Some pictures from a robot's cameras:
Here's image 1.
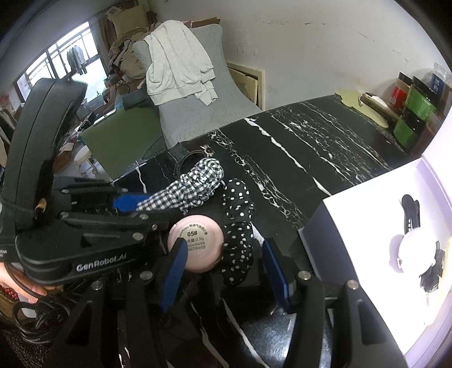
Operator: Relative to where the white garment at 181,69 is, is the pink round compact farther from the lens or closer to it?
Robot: Closer.
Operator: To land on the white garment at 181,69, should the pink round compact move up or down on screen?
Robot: Up.
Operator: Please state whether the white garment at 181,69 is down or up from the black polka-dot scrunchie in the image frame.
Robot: Up.
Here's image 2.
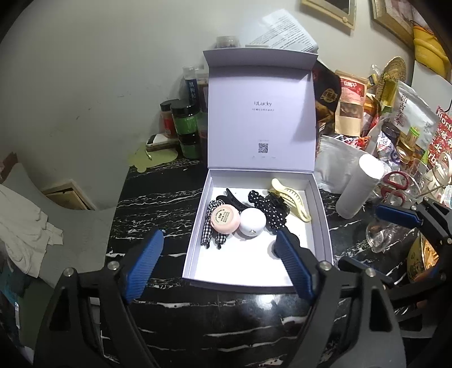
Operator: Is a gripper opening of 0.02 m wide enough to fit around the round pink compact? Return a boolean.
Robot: False
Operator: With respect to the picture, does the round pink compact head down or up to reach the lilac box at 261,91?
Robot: Up.
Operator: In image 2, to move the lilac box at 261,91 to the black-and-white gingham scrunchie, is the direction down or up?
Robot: Down.
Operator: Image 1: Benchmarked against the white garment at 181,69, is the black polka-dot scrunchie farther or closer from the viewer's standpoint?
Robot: Closer.
